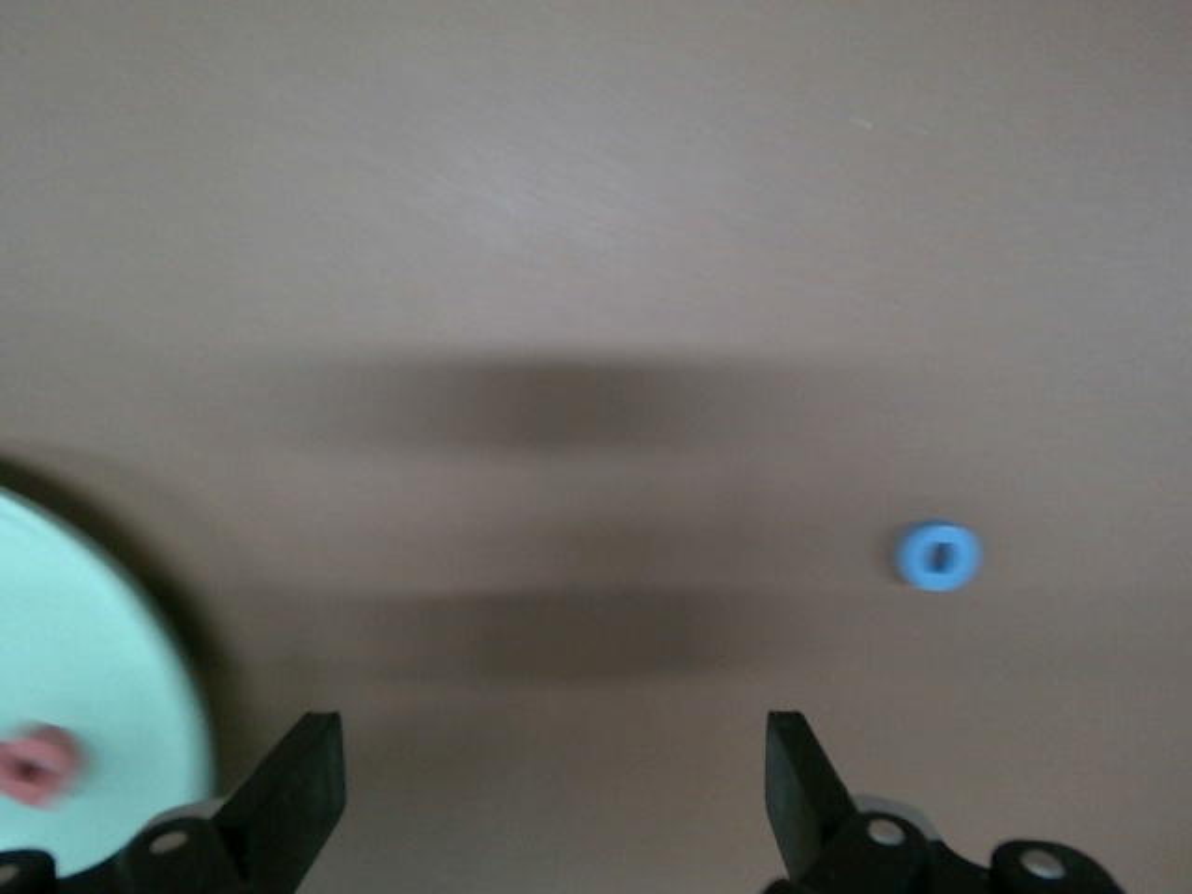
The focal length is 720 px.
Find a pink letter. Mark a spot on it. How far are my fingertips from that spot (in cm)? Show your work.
Where the fingertips would meet: pixel (556, 728), depth: about 16.4 cm
Pink letter: pixel (32, 764), depth: about 24.0 cm
Ahead = object depth - fingertip depth = 24.0 - 16.4 = 7.6 cm
Right of the fingertips: about -18.0 cm
Down from the fingertips: about 4.1 cm
Straight-line distance = sqrt(ahead^2 + right^2 + down^2) = sqrt(7.6^2 + (-18.0)^2 + 4.1^2) = 20.0 cm
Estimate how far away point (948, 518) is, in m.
0.252
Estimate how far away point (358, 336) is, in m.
0.226
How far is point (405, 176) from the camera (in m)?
0.217
